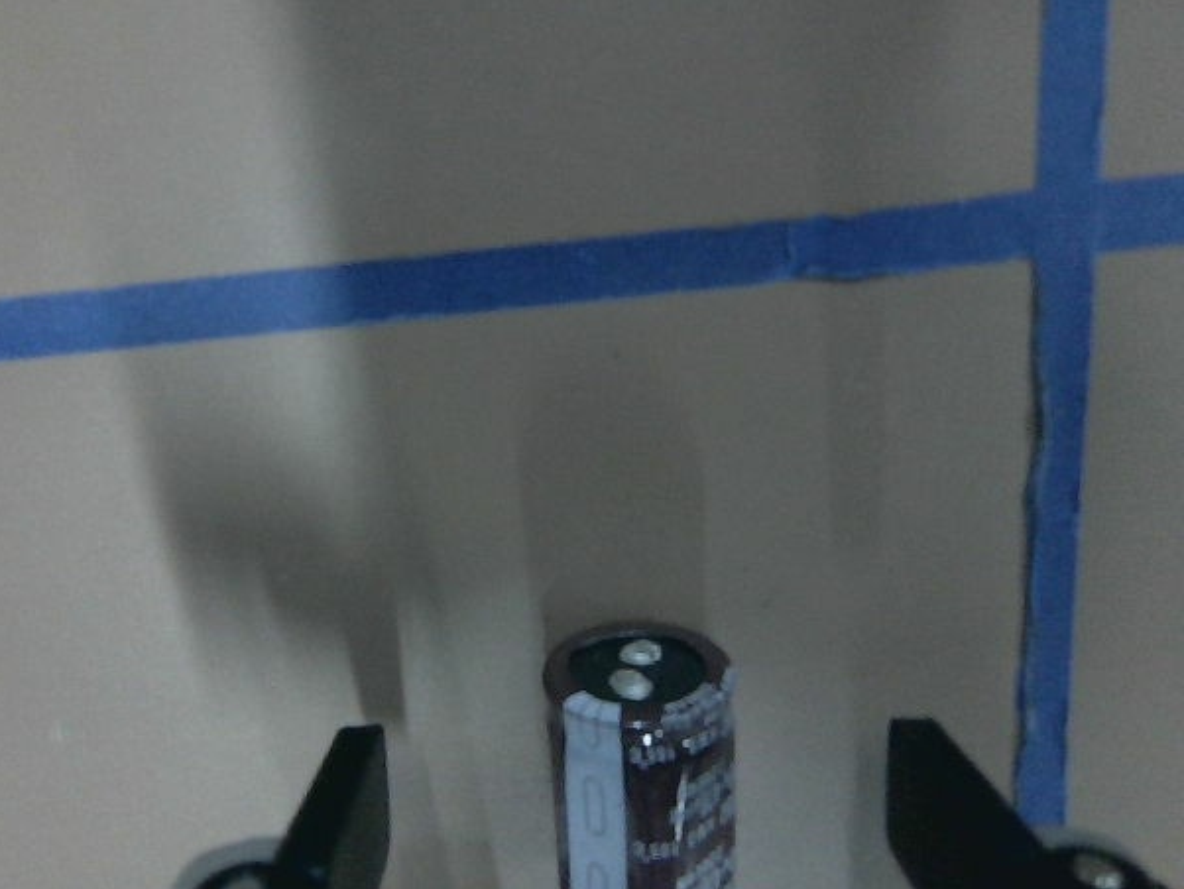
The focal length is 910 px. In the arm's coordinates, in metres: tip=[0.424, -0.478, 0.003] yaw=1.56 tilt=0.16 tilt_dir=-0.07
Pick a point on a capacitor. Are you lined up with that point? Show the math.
Capacitor: pixel (640, 691)
Spot straight below the gripper: (630, 750)
Error right in the image ≈ 0.000 m
Error up in the image ≈ 0.022 m
Image right, in the arm's axes = (cos(yaw), sin(yaw)) = (cos(1.56), sin(1.56)) = (0.011, 1.000)
Image up, in the arm's axes = (-sin(yaw), cos(yaw)) = (-1.000, 0.011)
Move = error right × image right + error up × image up = 0.000 × (0.011, 1.000) + 0.022 × (-1.000, 0.011) = (-0.022, 0.000) m
Goal = tip + move = (0.424, -0.478) + (-0.022, 0.000) = (0.402, -0.478) m
Distance to move = √((-0.022)² + 0.000²) = 0.022 m
Lined up (within 0.02 m)? 0.022 ≥ 0.02, so no
